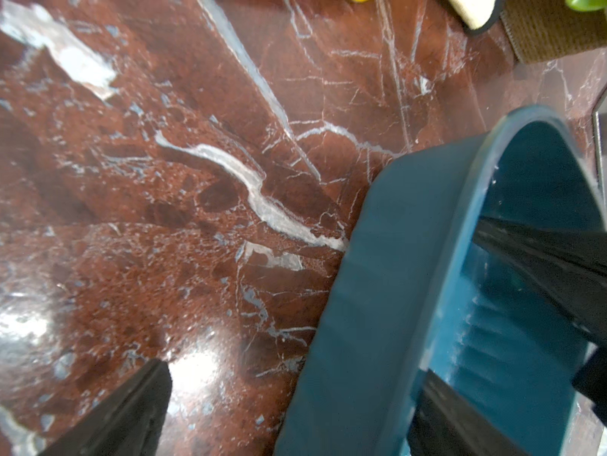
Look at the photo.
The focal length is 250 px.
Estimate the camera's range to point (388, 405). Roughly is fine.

8 cm

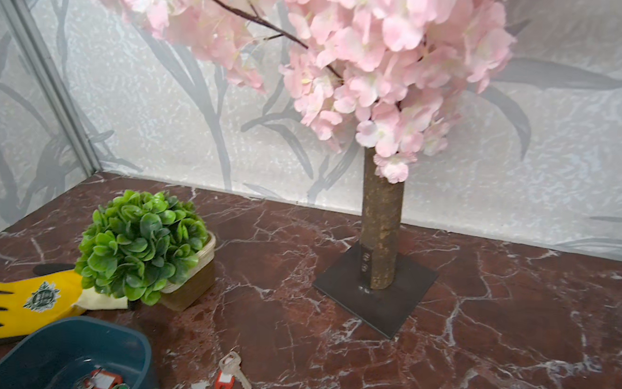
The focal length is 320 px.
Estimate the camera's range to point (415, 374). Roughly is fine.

36 cm

